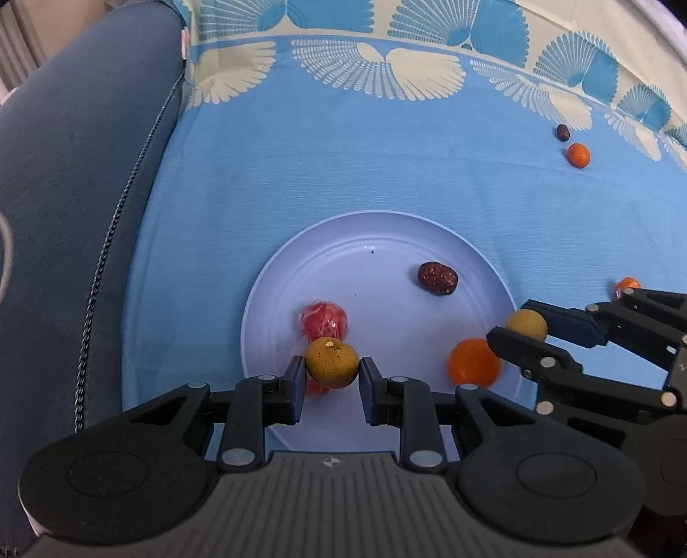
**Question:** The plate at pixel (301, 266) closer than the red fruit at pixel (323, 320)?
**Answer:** no

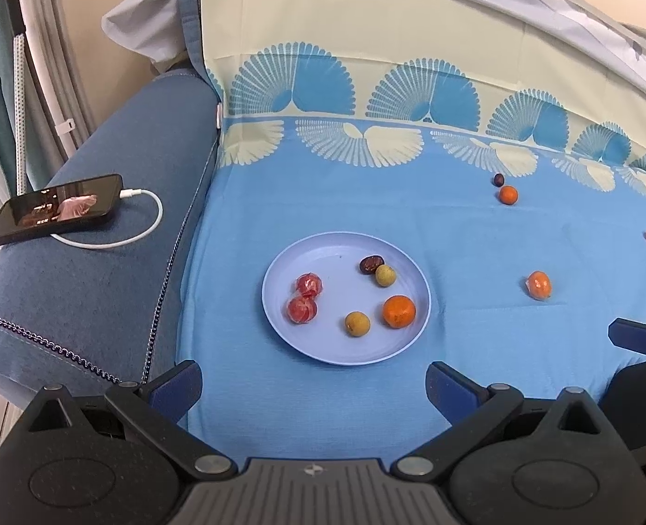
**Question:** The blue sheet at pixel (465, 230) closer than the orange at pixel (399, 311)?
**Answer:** no

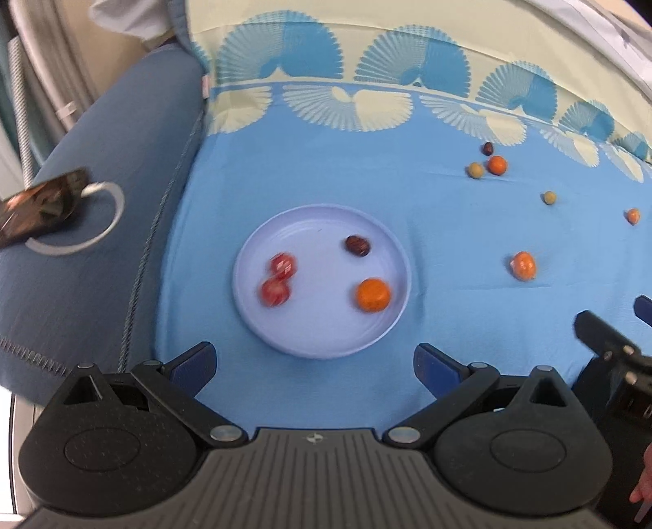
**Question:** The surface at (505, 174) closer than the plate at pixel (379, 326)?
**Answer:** no

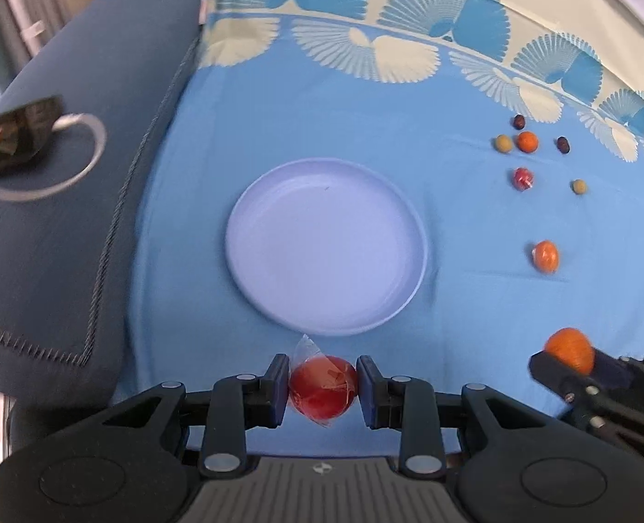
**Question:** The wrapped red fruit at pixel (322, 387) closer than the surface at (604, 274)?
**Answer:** yes

